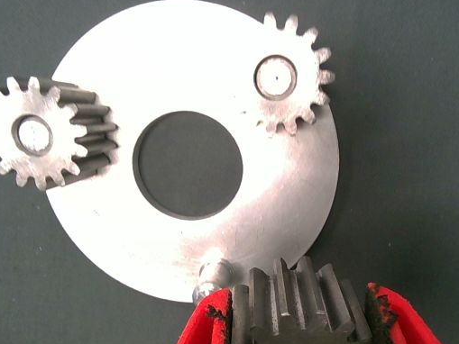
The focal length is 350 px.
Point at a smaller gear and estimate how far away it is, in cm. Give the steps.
Location: (289, 76)
Edges: (285, 129), (301, 35)
Span in pixels = √((301 - 285)² + (129 - 35)²) = 95 px
True span ≈ 3.3 cm
Distance = focal length · true span / span in pixels = 350 · 3.3 / 95 = 12.2 cm
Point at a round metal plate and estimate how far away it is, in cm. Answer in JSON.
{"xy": [167, 56], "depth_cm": 14.5}
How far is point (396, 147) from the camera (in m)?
0.16
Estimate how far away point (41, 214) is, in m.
0.17
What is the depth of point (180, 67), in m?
0.15
